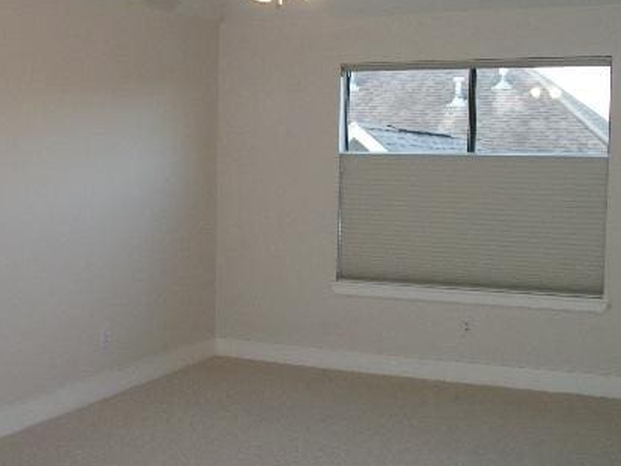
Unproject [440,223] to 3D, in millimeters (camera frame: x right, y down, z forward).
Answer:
(848, -59, 6188)

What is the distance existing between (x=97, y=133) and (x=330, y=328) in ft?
6.86

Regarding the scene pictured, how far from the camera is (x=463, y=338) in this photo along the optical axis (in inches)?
240

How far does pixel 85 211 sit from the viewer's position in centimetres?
533

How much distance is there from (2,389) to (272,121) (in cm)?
269

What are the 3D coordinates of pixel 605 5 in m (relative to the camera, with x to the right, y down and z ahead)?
(1.73, -1.34, 5.62)

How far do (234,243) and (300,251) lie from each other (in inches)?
19.9

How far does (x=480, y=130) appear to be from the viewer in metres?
6.07

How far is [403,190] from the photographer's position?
20.6 feet

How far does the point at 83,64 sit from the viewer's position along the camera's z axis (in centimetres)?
524

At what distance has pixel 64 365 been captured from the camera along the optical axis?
17.1 ft

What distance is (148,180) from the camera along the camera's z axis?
233 inches

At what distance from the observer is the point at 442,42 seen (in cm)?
602

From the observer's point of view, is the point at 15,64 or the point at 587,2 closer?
the point at 15,64

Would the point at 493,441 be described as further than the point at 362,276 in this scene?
No

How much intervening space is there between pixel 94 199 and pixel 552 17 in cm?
294

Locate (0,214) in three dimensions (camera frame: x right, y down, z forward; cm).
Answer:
(-155, -9, 470)

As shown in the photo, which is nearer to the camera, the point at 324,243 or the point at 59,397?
the point at 59,397

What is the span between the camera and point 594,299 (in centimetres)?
578

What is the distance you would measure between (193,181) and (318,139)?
35.2 inches

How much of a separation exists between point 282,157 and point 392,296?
3.98 ft
